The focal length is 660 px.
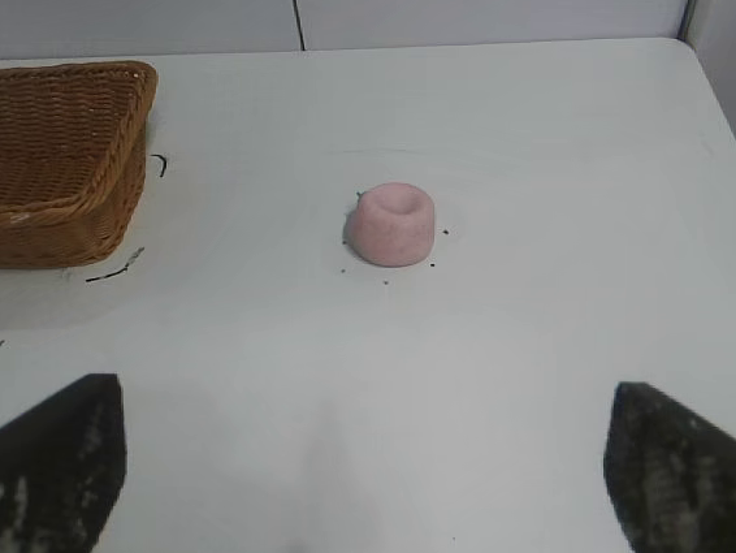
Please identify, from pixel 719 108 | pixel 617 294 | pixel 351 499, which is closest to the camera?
pixel 351 499

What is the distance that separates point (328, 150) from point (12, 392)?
30.8 centimetres

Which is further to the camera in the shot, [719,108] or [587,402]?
[719,108]

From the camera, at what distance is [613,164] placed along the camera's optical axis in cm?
54.5

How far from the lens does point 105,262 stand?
0.516 metres

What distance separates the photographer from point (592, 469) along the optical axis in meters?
0.379

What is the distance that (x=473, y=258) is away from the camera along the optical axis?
1.603ft

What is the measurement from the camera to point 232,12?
0.685 meters

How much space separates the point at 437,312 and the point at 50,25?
548 mm

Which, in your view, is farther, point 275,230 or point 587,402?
point 275,230

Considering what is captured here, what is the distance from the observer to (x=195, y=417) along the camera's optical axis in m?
0.419

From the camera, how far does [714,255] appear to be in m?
0.474

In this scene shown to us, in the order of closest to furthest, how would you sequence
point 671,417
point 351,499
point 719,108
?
point 671,417, point 351,499, point 719,108

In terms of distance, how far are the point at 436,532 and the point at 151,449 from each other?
0.574 feet

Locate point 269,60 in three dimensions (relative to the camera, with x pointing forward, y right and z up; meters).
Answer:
(0.697, -0.103, 0.228)

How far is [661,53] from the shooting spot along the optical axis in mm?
649

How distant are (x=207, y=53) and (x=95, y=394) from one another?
67.7 cm

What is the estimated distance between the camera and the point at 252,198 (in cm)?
55.2

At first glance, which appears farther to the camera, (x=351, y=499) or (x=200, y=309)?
(x=200, y=309)

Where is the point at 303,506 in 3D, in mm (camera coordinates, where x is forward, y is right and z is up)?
(376, -36, -127)

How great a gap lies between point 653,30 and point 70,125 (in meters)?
0.564

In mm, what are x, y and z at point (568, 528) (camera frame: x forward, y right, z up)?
(359, 106, -133)

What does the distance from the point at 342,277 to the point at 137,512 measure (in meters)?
0.201
